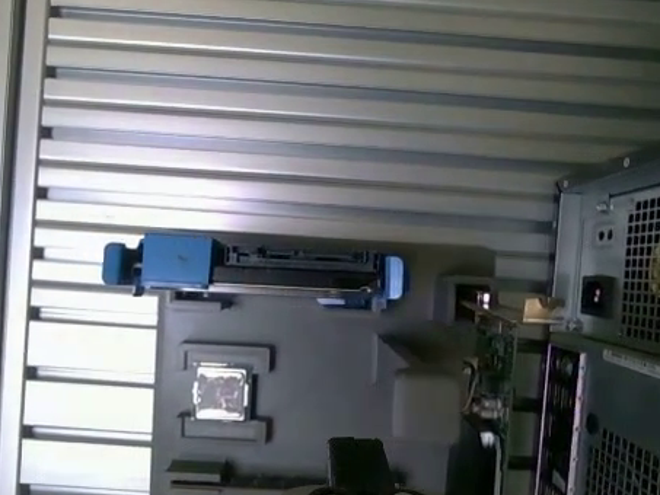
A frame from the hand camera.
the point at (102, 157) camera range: 37.6 cm.
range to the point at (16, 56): 37.9 cm.
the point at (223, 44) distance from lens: 38.1 cm.
